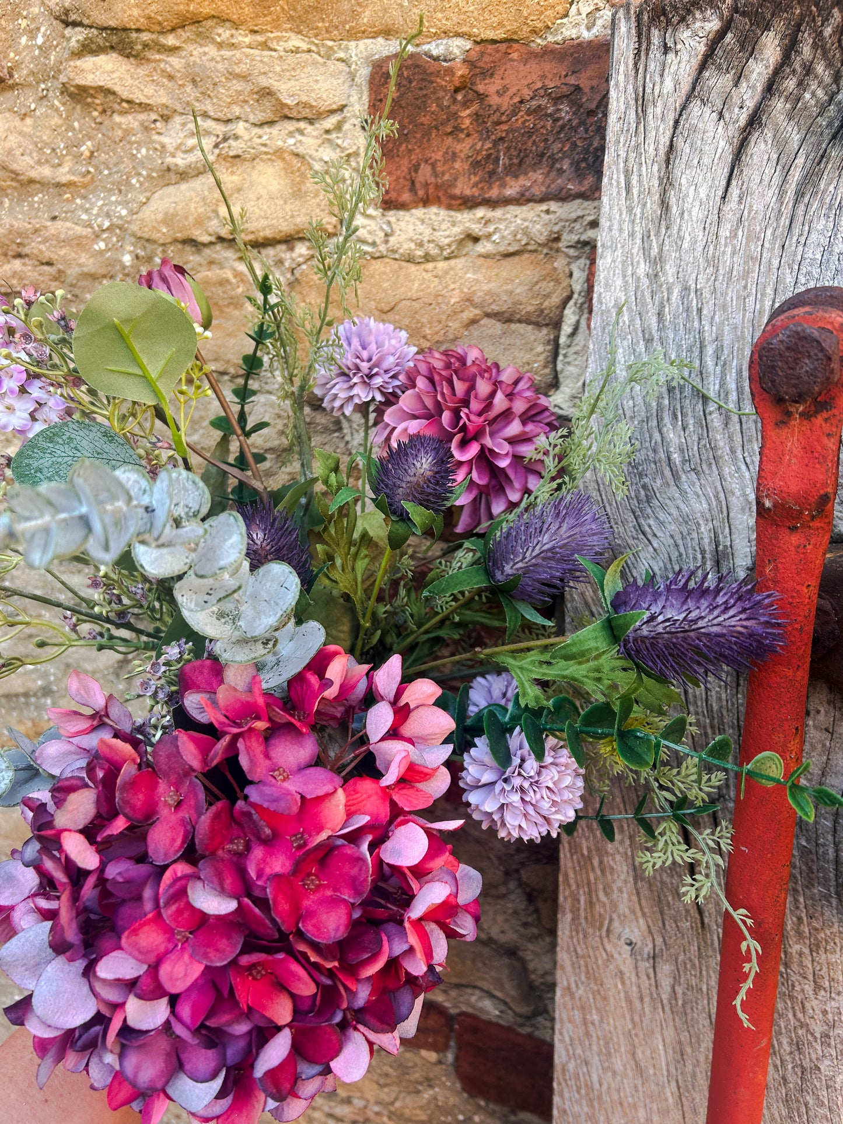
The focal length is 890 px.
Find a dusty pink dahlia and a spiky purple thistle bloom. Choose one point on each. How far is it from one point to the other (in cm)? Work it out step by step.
Dusty pink dahlia: pixel (475, 425), depth ≈ 54.1 cm
Spiky purple thistle bloom: pixel (699, 624), depth ≈ 43.7 cm
Difference in the image plane ≈ 15.4 cm
Depth difference = 54.1 − 43.7 = 10.4 cm
Total distance = √(difference in the image plane² + depth difference²) = √(15.4² + 10.4²) = 18.6 cm
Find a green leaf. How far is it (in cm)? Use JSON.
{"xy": [67, 450], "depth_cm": 42.7}
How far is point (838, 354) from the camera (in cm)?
43.1
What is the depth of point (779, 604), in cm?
46.6
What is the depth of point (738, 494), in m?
0.541
